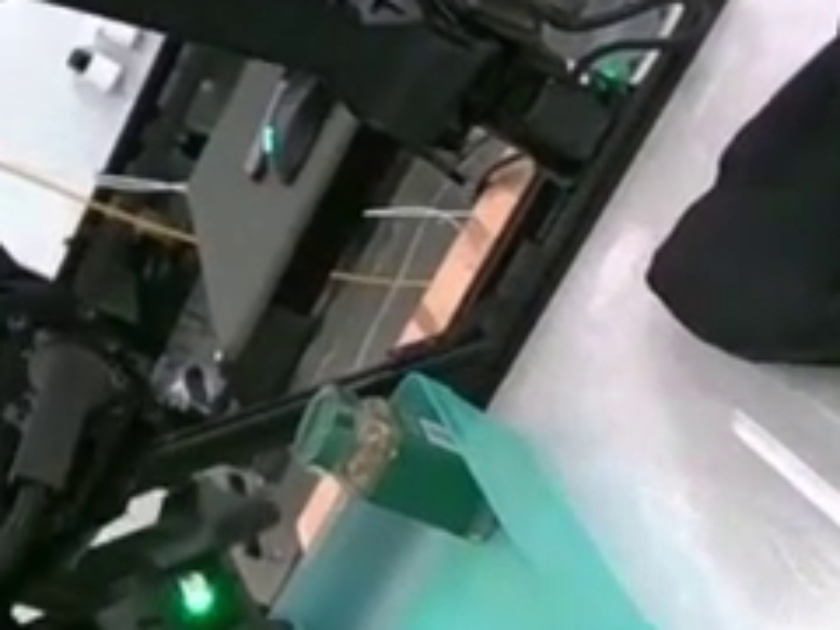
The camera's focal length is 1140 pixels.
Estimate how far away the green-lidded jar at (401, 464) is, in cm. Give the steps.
Physical size ≈ 5.3 cm
Endpoints: (385, 509), (422, 411)
Size in the image = √((422 - 385)² + (509 - 411)²) = 105 px
Distance from the camera = focal length · physical size / size in the image = 1140 · 5.3 / 105 = 57.5 cm
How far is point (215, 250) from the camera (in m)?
1.200
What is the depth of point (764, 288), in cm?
41.3
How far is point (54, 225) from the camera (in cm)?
288.7
